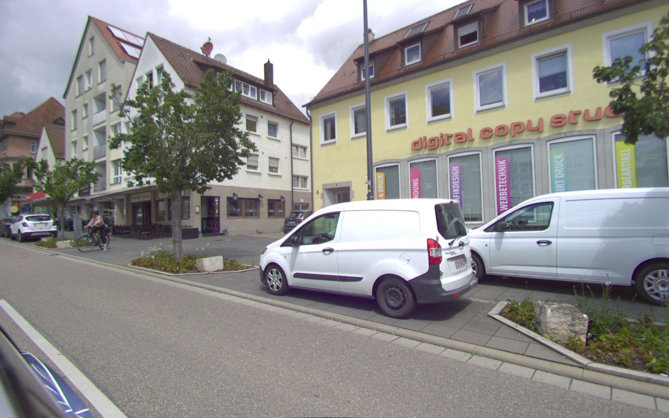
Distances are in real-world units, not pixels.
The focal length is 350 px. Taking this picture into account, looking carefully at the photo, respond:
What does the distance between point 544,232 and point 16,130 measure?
5375 cm

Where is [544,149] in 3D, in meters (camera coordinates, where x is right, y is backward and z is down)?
(7.60, -12.26, -1.98)

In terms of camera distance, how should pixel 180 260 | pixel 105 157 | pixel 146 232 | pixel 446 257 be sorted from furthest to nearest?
pixel 105 157 > pixel 146 232 > pixel 180 260 > pixel 446 257

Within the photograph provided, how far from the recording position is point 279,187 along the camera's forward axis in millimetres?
26124

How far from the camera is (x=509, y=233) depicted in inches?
258

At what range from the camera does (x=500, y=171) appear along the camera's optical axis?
13206mm

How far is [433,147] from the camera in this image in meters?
14.7

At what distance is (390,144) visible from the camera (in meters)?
16.1

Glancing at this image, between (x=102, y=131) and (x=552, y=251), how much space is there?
109 ft

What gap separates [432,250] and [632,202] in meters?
3.59

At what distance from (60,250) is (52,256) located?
2.26 meters

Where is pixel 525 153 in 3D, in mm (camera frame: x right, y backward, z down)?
(7172, -12726, -1949)

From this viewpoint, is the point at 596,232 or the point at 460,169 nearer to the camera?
the point at 596,232

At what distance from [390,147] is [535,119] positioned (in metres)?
5.87

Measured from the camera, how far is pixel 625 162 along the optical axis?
429 inches

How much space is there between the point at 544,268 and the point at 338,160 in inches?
505

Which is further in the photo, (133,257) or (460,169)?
(460,169)

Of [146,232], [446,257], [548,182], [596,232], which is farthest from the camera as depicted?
[146,232]

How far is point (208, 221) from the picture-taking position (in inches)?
893

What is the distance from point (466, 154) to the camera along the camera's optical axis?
13995mm

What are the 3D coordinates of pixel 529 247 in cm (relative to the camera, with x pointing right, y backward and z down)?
(364, -632, 70)

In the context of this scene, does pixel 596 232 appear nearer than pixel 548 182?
Yes

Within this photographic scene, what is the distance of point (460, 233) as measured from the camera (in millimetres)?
5061
